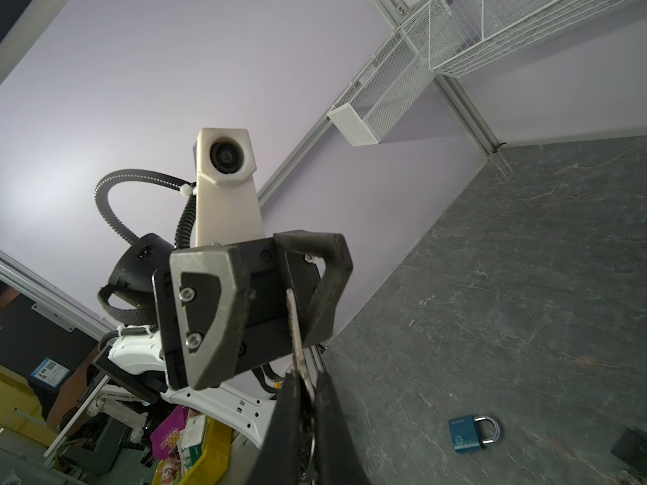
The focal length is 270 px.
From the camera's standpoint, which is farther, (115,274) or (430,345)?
(430,345)

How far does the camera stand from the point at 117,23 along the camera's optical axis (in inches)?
20.95

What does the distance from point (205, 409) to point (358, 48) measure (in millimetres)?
783

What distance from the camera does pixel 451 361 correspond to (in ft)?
1.582

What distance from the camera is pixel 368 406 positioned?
0.543 metres

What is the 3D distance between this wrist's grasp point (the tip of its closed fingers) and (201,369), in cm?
5.4

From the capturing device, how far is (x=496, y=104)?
2.265 ft

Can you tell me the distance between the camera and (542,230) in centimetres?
50.9

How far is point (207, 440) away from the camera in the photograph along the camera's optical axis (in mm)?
728

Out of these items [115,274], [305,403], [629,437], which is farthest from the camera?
[629,437]

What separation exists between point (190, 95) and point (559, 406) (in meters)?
0.806

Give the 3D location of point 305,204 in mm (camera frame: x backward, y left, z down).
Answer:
(-703, 48, -94)

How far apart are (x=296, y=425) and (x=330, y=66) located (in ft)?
2.408

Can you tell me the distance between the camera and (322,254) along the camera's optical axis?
4.75 inches

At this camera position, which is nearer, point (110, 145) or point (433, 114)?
point (110, 145)

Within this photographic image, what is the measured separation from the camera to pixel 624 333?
13.83 inches

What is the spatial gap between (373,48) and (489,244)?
506 mm

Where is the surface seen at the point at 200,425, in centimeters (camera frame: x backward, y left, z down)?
(-74.1, 33.9, 47.0)

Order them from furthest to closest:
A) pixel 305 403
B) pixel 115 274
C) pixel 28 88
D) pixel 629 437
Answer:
pixel 28 88 → pixel 629 437 → pixel 115 274 → pixel 305 403

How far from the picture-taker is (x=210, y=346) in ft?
0.379

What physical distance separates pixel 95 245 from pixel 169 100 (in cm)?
36.8

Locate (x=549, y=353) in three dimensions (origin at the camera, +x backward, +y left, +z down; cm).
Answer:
(-39.2, -30.0, 13.8)

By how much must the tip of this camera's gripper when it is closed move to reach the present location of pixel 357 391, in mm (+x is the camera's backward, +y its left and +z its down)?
(-492, -77, 243)

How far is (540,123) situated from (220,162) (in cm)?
75.4

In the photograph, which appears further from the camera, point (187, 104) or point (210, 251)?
point (187, 104)

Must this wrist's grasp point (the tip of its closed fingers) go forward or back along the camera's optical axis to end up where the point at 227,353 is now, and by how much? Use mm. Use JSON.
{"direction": "forward", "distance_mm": 18}

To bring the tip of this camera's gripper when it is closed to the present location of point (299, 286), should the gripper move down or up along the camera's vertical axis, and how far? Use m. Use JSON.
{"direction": "up", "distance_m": 0.024}
